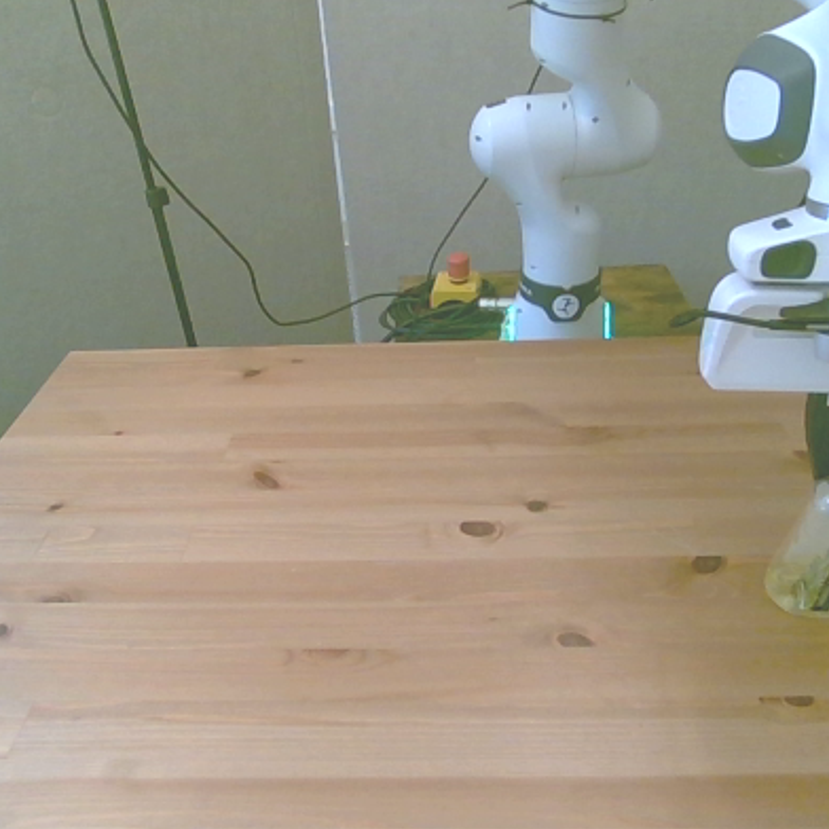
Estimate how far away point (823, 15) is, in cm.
50.2
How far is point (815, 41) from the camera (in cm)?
50.6
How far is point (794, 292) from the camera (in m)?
0.522
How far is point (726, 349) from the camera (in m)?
0.552
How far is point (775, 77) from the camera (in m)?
0.519
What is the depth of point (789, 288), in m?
0.521
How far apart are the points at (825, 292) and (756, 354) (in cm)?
5.6
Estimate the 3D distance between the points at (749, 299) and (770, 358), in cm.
4.6
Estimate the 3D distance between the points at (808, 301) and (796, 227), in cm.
4.7
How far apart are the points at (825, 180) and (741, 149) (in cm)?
7.8
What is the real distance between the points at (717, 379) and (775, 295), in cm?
6.8
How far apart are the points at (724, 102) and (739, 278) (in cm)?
13.7
